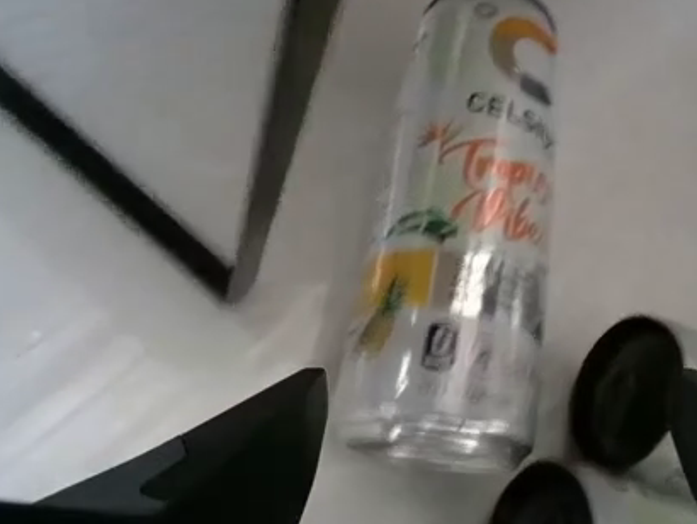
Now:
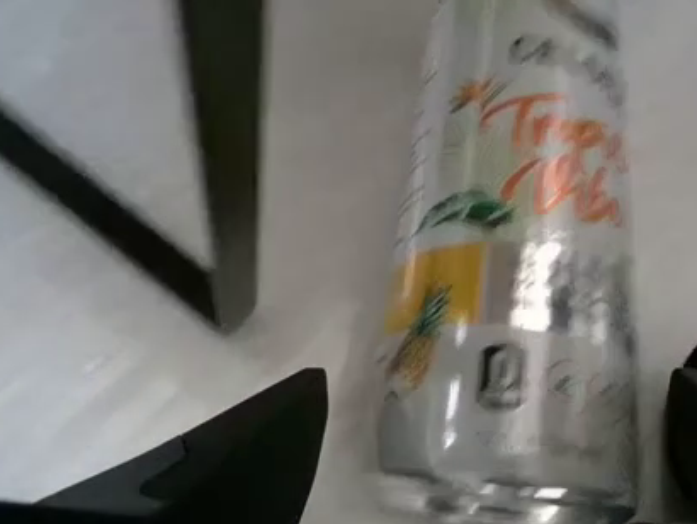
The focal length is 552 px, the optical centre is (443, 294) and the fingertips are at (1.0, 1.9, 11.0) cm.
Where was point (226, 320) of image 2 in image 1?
[233, 295]
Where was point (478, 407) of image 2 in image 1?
[421, 368]
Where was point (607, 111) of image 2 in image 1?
[537, 154]
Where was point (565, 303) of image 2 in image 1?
[492, 298]
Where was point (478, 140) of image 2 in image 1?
[436, 171]
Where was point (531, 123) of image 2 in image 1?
[477, 161]
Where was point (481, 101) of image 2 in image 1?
[441, 141]
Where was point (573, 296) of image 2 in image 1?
[498, 293]
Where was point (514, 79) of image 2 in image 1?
[467, 125]
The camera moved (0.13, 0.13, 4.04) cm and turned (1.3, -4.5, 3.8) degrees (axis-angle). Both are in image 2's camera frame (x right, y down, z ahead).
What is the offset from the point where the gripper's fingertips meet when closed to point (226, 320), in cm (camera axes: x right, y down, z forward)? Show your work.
Same point in image 1: (233, 295)
Lens distortion: small
Corrected for the turn = (233, 295) rotated by (-1.3, 4.5, -3.8) degrees = (282, 319)
Disparity in x = 282 − 226 = 56 px
Pixels from centre = 282 − 443 = -161 px
Depth = (focal length × move right − pixels from centre × move ahead) ÷ disparity = (552 × 0.13 − (-161) × 4.04) ÷ 56 = (71.76 − (-650.44)) ÷ 56 = 722.2 ÷ 56 = 12.9 cm
Right of the camera = (x − centre x) × depth ÷ focal length = (226 − 443) × 12.9 ÷ 552 = -5.1 cm
Down from the camera = (y − centre y) × depth ÷ focal length = (320 − 294) × 12.9 ÷ 552 = 0.6 cm
Offset = (right, down, depth) − fingertips = (-5.1, 0.6, 12.9) − (1.0, 1.9, 11.0) = (-6.1, -1.3, 1.9) cm
Would the fingertips close on that exact spot? no
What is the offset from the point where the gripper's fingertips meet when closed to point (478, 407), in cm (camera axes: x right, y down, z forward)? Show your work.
Same point in image 1: (421, 368)
Lens distortion: small
Corrected for the turn = (421, 368) rotated by (-1.3, 4.5, -3.8) degrees = (470, 381)
Disparity in y = 381 − 407 = -26 px
Pixels from centre = 381 − 294 = 87 px
Depth = (focal length × move down − pixels from centre × move ahead) ÷ disparity = (552 × 0.13 − 87 × 4.04) ÷ (-26) = (71.76 − 351.48) ÷ (-26) = -279.72 ÷ (-26) = 10.8 cm
Right of the camera = (x − centre x) × depth ÷ focal length = (478 − 443) × 10.8 ÷ 552 = 0.7 cm
Down from the camera = (y − centre y) × depth ÷ focal length = (407 − 294) × 10.8 ÷ 552 = 2.2 cm
Offset = (right, down, depth) − fingertips = (0.7, 2.2, 10.8) − (1.0, 1.9, 11.0) = (-0.3, 0.3, -0.2) cm
Would the fingertips close on that exact spot? yes
